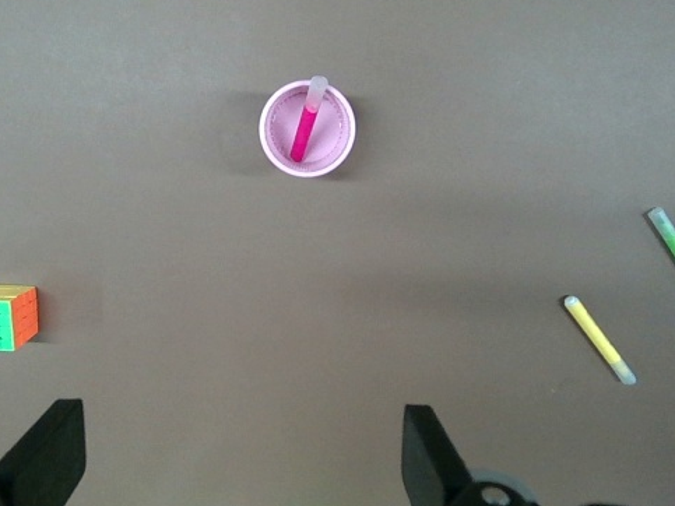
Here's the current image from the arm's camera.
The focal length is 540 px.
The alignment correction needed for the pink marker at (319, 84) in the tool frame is 4.7 centimeters to the right and 16.6 centimeters up.
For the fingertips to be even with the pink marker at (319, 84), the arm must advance 34.4 centimeters.
